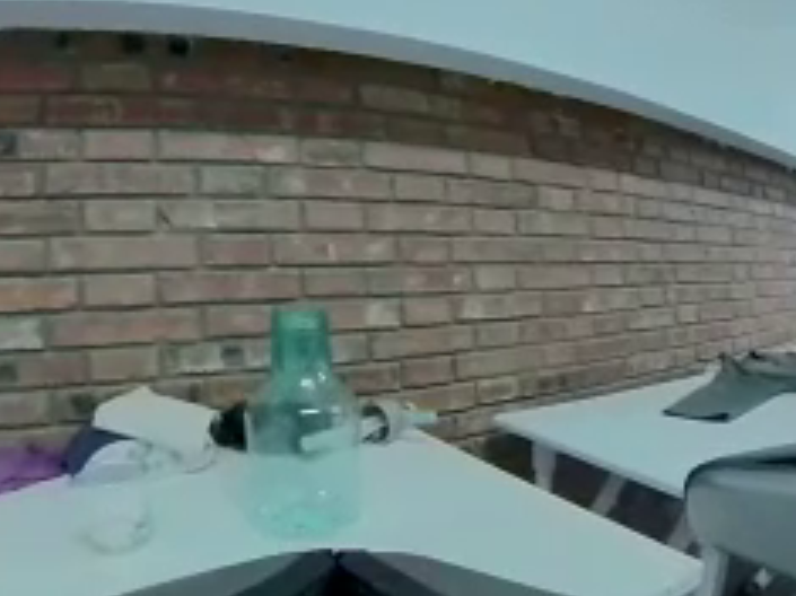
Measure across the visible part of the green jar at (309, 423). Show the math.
Real span: about 11.3 cm
Endpoints: (248, 423), (357, 423)
Span in pixels = 357 - 248 = 109 px
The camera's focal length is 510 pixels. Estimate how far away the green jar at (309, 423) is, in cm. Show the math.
Distance from the camera = focal length * real span / span in pixels = 510 * 11.3 / 109 = 52.9 cm
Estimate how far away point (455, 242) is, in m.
0.983
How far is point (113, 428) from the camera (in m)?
0.644
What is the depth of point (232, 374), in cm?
82.5
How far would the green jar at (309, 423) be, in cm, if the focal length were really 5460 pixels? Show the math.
Distance from the camera = focal length * real span / span in pixels = 5460 * 11.3 / 109 = 566.0 cm
